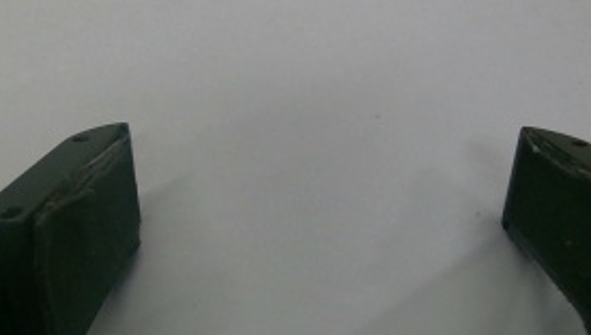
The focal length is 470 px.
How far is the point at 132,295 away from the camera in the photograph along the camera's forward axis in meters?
0.094

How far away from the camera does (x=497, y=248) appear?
0.102 meters

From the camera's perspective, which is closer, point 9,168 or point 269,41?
point 9,168

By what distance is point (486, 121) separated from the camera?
122 mm

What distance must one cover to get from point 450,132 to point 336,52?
0.039 meters

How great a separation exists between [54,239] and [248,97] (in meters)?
0.071

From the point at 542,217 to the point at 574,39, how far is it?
0.088 metres

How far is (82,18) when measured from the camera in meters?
0.140

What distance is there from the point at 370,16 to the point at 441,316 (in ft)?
0.300

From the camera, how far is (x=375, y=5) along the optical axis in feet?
0.481

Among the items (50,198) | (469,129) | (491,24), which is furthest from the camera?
(491,24)

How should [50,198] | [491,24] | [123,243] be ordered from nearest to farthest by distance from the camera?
[50,198]
[123,243]
[491,24]

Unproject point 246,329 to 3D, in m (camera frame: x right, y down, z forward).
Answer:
(-0.010, 0.032, 0.091)

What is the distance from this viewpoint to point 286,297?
0.095m

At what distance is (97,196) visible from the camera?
0.244ft

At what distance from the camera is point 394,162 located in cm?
11.4

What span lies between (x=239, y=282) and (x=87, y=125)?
5.8cm

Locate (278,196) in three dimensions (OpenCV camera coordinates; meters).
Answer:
(-0.004, 0.007, 0.108)

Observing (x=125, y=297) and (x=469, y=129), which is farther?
(x=469, y=129)

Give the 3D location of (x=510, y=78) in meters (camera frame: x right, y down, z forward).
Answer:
(0.060, -0.025, 0.131)

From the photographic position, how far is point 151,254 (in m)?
0.099

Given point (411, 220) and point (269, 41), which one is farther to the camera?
point (269, 41)

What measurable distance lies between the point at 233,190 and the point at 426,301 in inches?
1.91
